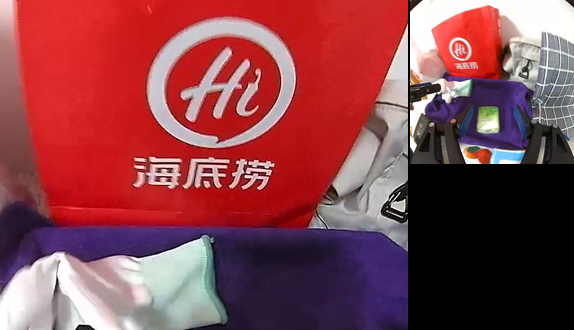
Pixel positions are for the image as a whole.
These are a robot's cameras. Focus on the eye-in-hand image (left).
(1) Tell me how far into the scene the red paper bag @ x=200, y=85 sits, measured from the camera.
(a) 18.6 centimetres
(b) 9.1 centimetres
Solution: (a)
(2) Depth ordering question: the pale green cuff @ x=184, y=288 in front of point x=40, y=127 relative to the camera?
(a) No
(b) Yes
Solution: (a)
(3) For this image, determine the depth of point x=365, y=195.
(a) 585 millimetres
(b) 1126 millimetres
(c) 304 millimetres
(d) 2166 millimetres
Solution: (c)
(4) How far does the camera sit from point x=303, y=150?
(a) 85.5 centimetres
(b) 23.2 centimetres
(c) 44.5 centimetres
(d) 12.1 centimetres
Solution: (b)
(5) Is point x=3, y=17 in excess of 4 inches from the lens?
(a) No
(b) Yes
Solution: (b)
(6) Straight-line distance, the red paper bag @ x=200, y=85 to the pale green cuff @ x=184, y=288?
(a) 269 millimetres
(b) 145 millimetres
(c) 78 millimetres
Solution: (b)
